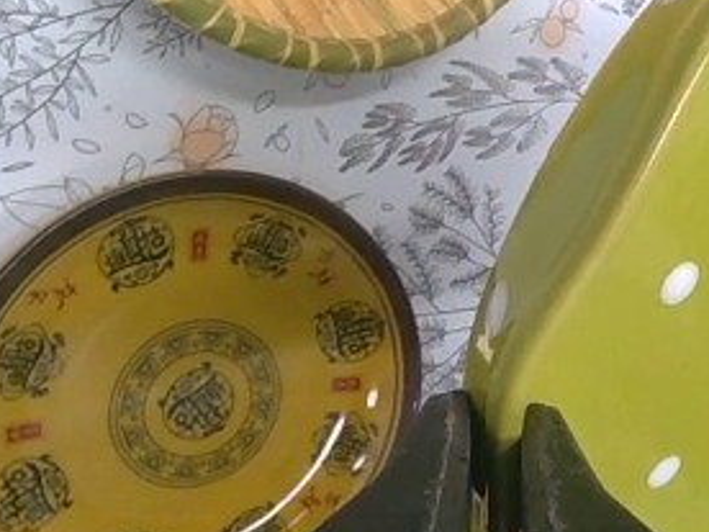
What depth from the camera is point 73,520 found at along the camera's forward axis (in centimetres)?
31.3

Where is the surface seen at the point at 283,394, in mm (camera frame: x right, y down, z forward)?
(-22, 43, 339)

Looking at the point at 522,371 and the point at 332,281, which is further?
the point at 332,281

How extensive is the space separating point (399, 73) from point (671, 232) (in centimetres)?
19.9

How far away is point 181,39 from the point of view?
30.1 centimetres

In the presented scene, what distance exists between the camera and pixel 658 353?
0.532ft

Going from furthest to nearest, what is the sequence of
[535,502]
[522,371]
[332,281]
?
1. [332,281]
2. [522,371]
3. [535,502]

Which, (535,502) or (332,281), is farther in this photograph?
(332,281)

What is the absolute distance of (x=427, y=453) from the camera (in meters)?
0.117

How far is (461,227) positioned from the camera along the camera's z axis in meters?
0.364

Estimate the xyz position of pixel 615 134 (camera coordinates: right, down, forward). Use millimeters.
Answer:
(33, -17, 125)

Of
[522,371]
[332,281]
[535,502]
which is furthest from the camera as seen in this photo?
[332,281]

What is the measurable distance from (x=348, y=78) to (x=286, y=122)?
25 millimetres

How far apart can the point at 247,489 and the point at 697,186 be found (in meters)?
0.227

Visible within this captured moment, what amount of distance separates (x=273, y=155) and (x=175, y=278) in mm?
49

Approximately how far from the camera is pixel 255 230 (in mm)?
318

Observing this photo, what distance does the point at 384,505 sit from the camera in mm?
101

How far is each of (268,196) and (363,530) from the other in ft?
0.724

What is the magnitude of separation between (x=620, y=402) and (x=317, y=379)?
0.622 ft

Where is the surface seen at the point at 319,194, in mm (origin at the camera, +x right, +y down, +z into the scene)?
(-10, -23, 333)

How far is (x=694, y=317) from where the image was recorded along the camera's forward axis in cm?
16.3

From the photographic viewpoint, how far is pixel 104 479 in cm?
31.6
